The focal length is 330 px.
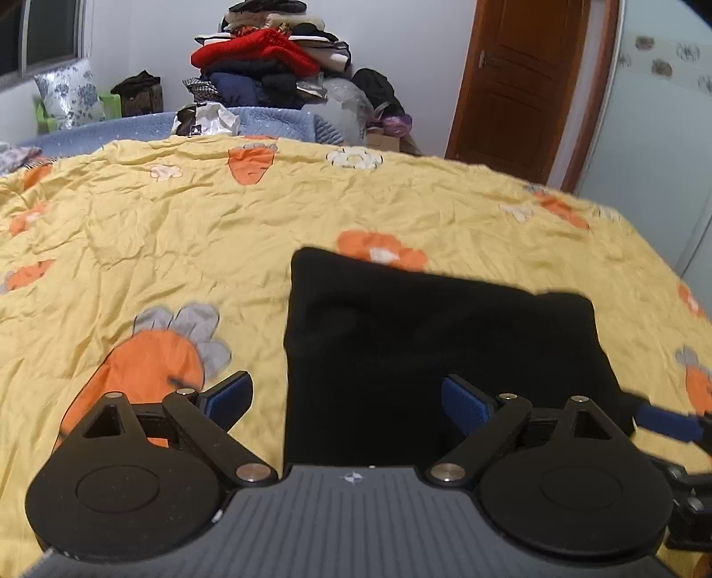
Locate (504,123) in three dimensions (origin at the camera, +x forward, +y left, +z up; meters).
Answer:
(2.057, -1.158, 1.320)

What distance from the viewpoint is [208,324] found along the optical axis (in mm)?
251

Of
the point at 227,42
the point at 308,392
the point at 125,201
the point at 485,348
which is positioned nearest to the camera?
the point at 308,392

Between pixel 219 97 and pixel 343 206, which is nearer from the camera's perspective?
pixel 343 206

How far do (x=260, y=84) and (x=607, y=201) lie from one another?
1694 millimetres

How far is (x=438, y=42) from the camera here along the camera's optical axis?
174.9 cm

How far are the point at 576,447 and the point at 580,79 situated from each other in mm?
2867

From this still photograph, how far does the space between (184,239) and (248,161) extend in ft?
0.859

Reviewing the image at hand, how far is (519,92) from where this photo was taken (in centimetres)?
188.4

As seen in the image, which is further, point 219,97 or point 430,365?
point 219,97

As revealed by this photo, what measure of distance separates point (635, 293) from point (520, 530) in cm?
53.9

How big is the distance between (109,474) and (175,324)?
0.217 metres

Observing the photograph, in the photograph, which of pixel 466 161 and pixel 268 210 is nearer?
pixel 268 210

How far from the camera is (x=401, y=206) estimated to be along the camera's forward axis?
46.4 centimetres

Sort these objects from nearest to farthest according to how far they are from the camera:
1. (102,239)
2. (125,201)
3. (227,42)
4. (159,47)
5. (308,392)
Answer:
1. (308,392)
2. (102,239)
3. (125,201)
4. (227,42)
5. (159,47)

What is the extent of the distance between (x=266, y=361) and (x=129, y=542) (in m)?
0.195

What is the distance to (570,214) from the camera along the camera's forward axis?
553 mm

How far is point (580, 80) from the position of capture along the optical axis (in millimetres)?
1642

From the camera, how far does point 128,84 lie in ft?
5.567

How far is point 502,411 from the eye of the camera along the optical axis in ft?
0.286

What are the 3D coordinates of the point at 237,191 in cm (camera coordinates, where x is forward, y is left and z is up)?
(44.6, 16.4, 15.5)

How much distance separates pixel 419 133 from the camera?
2203mm

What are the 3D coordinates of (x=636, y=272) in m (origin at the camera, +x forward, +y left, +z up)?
(0.426, -0.507, 0.046)
